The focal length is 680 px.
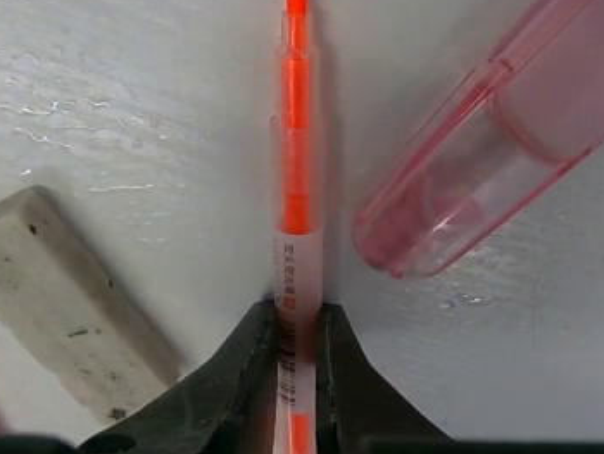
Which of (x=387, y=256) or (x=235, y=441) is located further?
(x=387, y=256)

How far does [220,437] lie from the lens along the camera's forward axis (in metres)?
0.079

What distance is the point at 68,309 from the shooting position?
136mm

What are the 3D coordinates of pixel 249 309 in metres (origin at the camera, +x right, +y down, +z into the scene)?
(-0.011, 0.017, 0.140)

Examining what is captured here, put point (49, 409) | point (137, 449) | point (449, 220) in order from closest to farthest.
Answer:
1. point (137, 449)
2. point (449, 220)
3. point (49, 409)

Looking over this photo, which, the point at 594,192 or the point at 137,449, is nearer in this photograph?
the point at 137,449

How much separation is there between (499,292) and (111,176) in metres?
0.084

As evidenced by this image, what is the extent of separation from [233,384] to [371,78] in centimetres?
5.8

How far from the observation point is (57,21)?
4.57 inches

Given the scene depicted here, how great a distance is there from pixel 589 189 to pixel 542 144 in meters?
0.022

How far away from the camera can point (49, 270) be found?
131 mm

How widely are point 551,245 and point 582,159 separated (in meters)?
0.025

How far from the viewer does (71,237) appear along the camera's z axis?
0.135 m

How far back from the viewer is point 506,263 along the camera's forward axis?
0.141m

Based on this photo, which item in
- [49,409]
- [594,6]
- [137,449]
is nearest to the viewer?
[137,449]

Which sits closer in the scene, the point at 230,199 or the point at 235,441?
the point at 235,441

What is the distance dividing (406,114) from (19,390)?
0.112 meters

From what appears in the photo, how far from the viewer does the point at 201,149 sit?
12.8 cm

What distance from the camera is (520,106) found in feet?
0.370

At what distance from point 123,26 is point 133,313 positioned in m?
0.060

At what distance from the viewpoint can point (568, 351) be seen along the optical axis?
0.502ft

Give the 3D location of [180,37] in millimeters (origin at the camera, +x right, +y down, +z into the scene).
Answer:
(-21, -33, 117)

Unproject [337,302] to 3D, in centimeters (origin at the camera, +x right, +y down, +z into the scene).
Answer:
(0.8, 1.6, 14.7)
